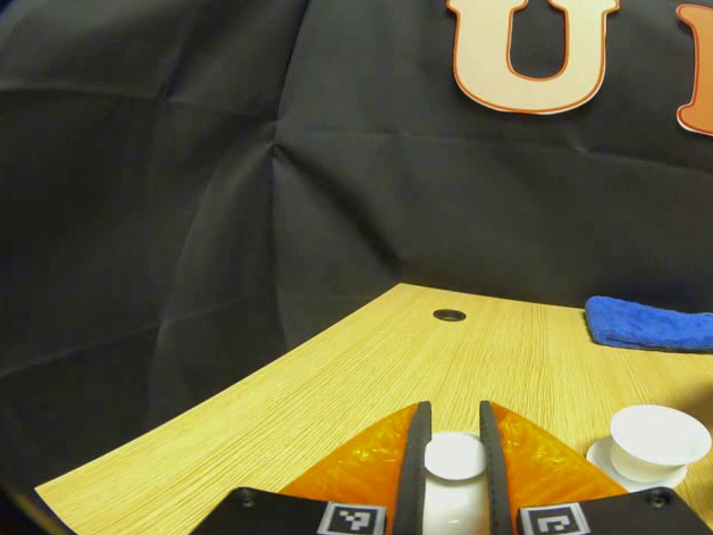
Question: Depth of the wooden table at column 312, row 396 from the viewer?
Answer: 33.1 centimeters

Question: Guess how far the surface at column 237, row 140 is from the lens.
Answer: 58.6 centimeters

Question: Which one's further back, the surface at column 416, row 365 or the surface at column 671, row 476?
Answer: The surface at column 416, row 365

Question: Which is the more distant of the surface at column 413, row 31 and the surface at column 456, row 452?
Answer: The surface at column 413, row 31

